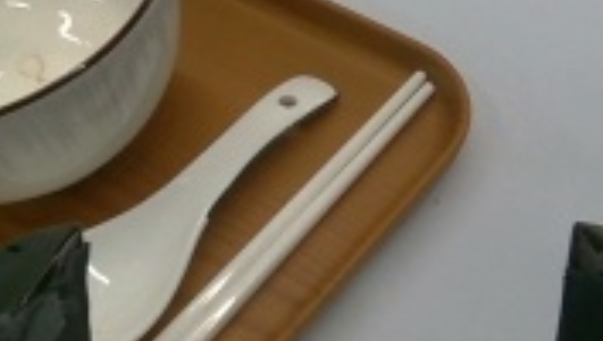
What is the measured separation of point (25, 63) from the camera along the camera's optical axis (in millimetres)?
261

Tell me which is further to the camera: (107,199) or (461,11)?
(461,11)

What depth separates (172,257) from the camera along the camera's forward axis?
8.24 inches

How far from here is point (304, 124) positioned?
0.248 m

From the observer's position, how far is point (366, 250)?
0.691 ft

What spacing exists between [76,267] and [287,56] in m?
0.189

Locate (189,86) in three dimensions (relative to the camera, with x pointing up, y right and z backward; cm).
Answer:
(2.9, -4.0, -26.6)

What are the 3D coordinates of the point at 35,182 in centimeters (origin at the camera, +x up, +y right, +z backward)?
(-0.3, -7.3, -19.9)

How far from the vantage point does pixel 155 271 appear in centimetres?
20.7

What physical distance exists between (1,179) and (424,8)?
167 mm

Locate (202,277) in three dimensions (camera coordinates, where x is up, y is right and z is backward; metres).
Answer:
(-0.032, -0.029, -0.216)

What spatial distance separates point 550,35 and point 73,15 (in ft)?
0.549

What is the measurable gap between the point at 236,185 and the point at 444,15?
0.349ft

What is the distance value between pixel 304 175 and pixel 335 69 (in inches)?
1.83

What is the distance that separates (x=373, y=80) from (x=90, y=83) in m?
0.106

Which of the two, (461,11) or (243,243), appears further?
(461,11)

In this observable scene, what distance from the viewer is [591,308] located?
9.0cm

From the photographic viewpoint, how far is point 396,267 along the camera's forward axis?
217 mm

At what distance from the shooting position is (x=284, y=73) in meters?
0.265

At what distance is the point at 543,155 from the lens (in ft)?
0.781
